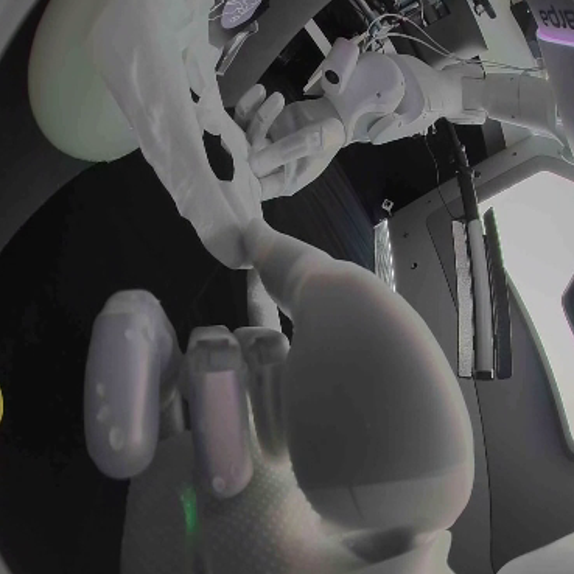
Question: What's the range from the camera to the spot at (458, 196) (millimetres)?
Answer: Roughly 1752 millimetres

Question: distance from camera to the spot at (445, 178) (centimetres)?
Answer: Roughly 204.3 centimetres

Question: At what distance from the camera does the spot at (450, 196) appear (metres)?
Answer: Roughly 1.865 metres

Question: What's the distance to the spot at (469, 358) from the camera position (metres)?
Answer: Roughly 0.351 metres

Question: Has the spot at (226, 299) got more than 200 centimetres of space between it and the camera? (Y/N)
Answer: N

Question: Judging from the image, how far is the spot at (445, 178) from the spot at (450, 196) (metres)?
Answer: Roughly 0.352 metres

